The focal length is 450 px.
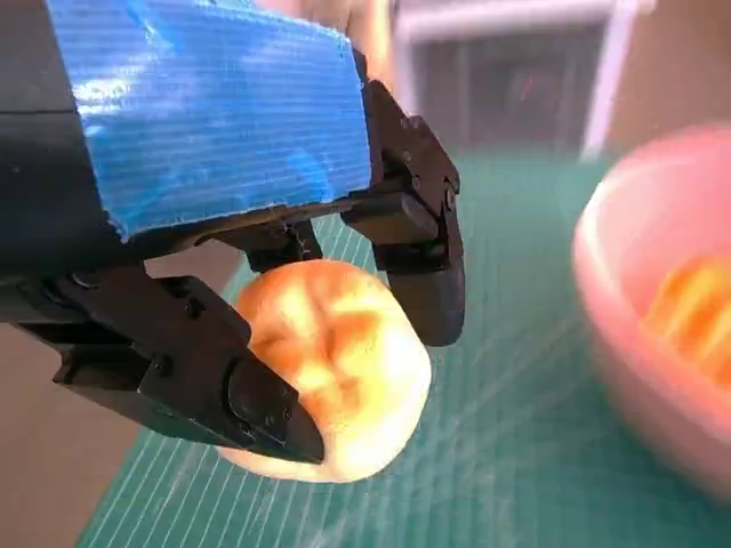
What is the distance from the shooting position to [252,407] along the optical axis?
3.62 inches

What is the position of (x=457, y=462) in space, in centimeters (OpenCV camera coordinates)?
(4.7, 9.4, 22.5)

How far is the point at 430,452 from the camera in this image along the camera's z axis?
23.1cm

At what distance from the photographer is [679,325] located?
0.693 feet

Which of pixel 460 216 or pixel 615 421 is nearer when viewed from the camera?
pixel 615 421

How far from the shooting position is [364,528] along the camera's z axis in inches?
8.30

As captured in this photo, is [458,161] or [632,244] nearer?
[632,244]

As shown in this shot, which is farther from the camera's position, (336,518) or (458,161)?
(458,161)

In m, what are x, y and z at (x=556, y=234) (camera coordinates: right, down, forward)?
(0.143, -0.031, 0.331)

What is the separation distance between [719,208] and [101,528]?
1.215 ft

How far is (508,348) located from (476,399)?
40 millimetres

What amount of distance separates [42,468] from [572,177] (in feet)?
1.41

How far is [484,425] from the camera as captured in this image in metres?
0.24

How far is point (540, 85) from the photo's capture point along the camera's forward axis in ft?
3.68

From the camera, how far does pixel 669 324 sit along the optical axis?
21.5 centimetres

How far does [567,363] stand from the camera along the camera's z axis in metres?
0.26

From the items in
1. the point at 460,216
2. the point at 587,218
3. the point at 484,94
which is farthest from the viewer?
the point at 484,94

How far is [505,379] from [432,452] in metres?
0.06

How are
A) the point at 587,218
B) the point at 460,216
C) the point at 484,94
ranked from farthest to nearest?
the point at 484,94 > the point at 460,216 > the point at 587,218

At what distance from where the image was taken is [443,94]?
3.963 ft

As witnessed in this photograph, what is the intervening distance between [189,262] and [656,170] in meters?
0.34

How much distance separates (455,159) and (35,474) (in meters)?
0.40

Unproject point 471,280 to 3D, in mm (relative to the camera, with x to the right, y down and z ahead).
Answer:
(75, 2, 312)
